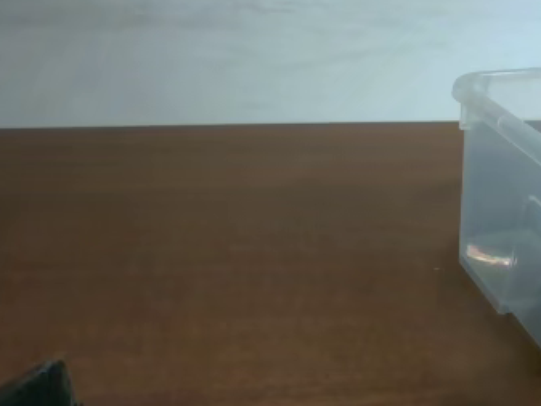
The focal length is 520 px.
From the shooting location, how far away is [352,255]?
1.304ft

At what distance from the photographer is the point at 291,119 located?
62.1cm

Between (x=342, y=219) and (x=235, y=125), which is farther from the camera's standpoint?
(x=235, y=125)

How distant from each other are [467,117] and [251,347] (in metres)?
0.200

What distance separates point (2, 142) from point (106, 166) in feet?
0.476

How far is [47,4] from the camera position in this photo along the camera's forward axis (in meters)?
0.569

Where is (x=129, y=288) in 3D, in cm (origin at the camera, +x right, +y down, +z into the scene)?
(-9.8, 6.0, 38.0)

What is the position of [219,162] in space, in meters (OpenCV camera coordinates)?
(-0.050, -0.041, 0.542)

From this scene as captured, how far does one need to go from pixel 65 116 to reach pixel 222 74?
0.190 m

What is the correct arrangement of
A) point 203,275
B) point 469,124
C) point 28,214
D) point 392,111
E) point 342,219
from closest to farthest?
1. point 469,124
2. point 203,275
3. point 342,219
4. point 28,214
5. point 392,111

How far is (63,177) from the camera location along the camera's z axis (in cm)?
52.8

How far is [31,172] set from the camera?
541 millimetres

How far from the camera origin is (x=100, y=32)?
58.2cm

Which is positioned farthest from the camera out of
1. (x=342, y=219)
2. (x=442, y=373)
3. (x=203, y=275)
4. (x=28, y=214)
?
(x=28, y=214)

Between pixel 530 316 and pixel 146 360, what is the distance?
0.768ft

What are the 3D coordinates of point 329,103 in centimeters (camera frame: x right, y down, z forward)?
(7.1, -11.7, 61.0)

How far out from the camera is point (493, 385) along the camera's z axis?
0.934 ft

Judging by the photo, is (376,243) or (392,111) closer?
(376,243)

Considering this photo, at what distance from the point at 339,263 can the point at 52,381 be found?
31.0 centimetres

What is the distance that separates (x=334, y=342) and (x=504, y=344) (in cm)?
10.7

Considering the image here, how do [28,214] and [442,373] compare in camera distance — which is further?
[28,214]

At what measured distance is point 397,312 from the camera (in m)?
0.341

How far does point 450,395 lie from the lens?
28.2 cm
